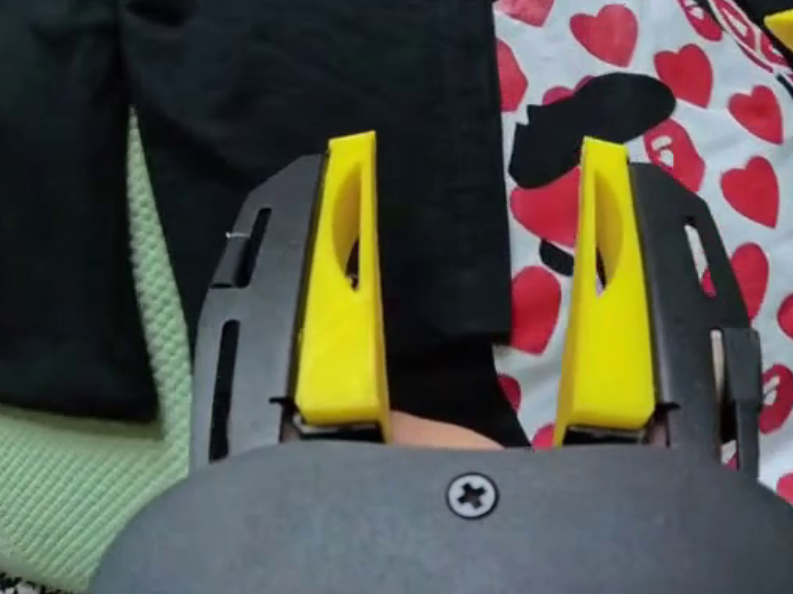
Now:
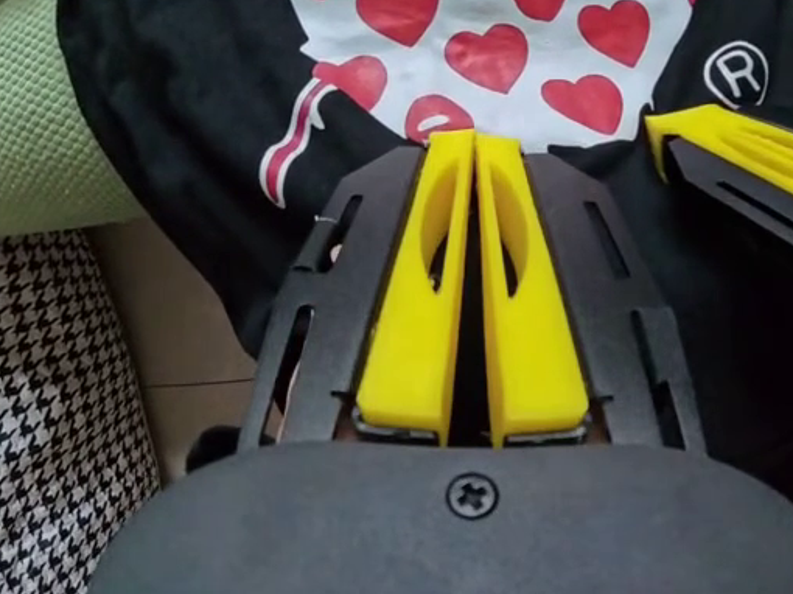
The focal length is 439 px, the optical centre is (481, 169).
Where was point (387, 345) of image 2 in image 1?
moved
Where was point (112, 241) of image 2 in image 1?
hidden
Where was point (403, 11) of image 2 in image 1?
hidden
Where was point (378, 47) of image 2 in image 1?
hidden
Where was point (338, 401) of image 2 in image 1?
on the gripper
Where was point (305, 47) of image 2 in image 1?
hidden
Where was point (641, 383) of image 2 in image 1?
on the gripper
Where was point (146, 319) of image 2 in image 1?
hidden
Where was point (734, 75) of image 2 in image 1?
out of view
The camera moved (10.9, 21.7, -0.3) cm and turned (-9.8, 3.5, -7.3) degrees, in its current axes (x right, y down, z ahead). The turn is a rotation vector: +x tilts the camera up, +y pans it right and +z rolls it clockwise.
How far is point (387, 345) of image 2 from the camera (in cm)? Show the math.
Match in image 1: it moved, so can't triangulate
Depth by eye ≈ 7.2 cm
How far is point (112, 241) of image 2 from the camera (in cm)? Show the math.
Match in image 1: hidden, so can't triangulate
Depth by eye ≈ 59.3 cm
